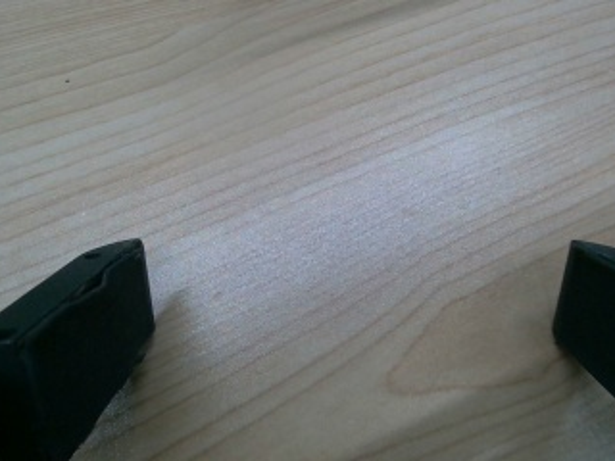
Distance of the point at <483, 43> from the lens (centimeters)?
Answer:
13.9 cm.
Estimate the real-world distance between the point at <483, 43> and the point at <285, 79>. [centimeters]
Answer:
6.8 cm.
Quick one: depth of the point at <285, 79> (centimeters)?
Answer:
13.2 cm.
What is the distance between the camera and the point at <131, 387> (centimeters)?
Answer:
9.2 cm.
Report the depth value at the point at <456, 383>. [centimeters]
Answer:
9.2 cm.
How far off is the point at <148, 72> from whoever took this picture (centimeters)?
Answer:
13.4 cm.
